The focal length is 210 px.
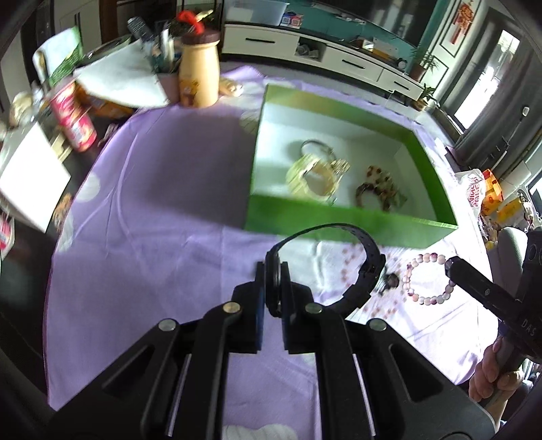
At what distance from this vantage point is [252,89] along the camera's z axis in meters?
0.380

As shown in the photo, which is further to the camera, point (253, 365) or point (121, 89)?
point (121, 89)

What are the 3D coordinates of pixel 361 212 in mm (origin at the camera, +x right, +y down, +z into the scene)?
(80, -2, 173)

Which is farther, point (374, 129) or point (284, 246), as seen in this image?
point (374, 129)

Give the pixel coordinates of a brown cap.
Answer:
[201, 38]

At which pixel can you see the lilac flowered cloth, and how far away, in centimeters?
(162, 210), 21.3 centimeters

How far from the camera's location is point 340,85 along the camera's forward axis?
153.0 centimetres

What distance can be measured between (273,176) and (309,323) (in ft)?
0.700

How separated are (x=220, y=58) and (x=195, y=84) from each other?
62.73 inches

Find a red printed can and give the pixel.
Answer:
[73,118]

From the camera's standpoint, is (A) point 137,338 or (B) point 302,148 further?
(B) point 302,148

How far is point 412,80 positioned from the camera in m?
1.440

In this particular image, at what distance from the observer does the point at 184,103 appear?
312mm

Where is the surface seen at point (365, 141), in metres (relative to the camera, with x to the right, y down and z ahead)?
(0.172, -0.133, 0.336)

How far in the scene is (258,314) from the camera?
0.077 metres

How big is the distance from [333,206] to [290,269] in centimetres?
8.2

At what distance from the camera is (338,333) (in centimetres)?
6.2

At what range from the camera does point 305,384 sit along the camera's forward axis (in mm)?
151

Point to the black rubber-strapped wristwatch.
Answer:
(362, 271)

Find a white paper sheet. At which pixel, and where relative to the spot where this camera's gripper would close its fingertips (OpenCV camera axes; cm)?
(125, 81), offset (-24.7, -26.1, 10.2)

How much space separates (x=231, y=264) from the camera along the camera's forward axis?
200 mm

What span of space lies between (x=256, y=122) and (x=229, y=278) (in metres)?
0.248
